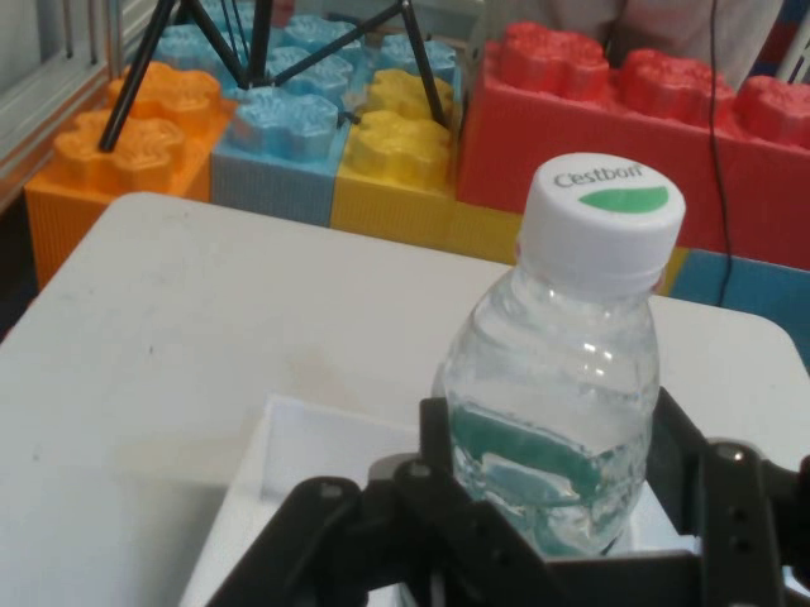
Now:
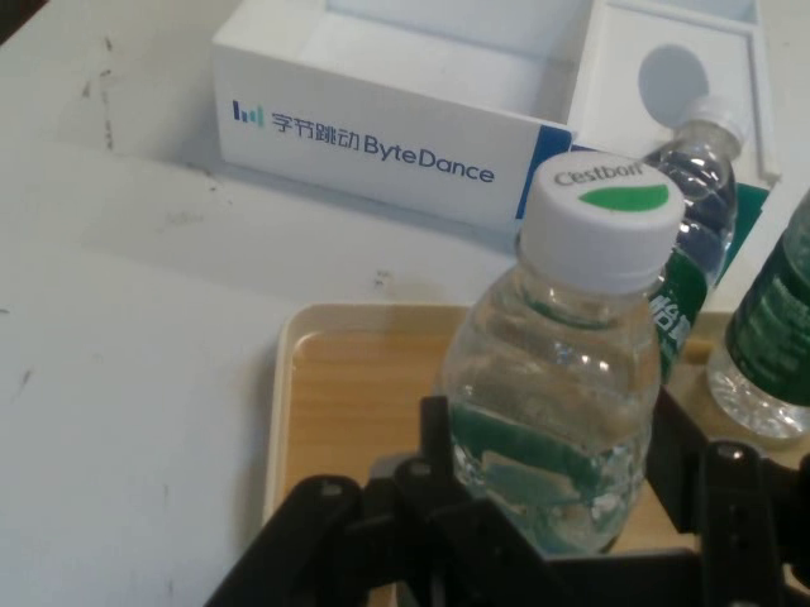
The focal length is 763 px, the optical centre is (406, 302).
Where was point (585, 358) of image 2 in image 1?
moved
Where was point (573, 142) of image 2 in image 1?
out of view
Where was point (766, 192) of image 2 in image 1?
out of view
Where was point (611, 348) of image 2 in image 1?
moved
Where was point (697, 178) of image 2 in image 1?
out of view
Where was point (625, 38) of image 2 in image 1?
out of view
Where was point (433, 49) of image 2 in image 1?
hidden
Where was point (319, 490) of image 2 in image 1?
on the gripper
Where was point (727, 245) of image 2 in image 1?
out of view
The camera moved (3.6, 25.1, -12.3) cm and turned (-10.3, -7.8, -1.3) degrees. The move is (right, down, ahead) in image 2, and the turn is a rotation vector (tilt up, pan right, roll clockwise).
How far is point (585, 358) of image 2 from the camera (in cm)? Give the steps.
Match in image 1: it moved, so can't triangulate
Estimated depth: about 16.2 cm
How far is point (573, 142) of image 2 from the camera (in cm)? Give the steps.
Match in image 1: out of view, so can't triangulate
Estimated depth: about 39.1 cm
